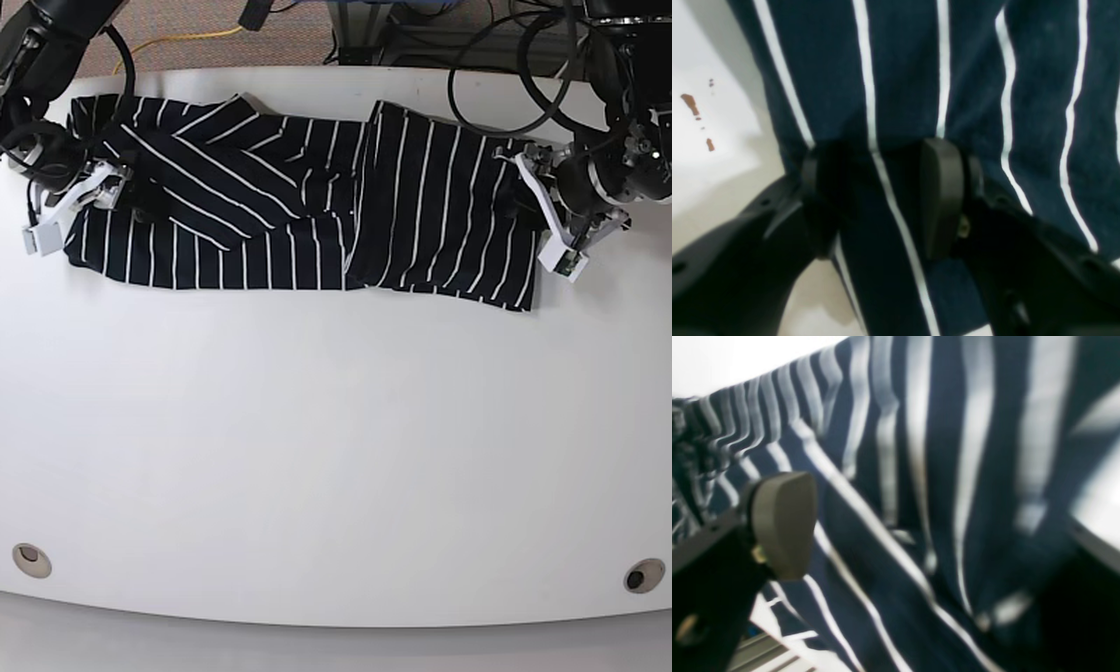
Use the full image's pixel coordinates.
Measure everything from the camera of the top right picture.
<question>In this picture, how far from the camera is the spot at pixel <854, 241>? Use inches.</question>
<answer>4.1 inches.</answer>
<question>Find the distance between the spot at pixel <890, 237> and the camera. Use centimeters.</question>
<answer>10.4 centimeters.</answer>
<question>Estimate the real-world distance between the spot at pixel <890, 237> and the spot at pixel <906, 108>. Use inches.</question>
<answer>1.9 inches.</answer>
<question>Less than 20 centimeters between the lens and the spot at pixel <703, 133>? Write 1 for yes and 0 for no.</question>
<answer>1</answer>
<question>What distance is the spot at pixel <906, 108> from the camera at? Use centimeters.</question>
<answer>10.5 centimeters.</answer>
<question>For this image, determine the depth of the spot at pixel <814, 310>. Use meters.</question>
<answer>0.127 meters.</answer>
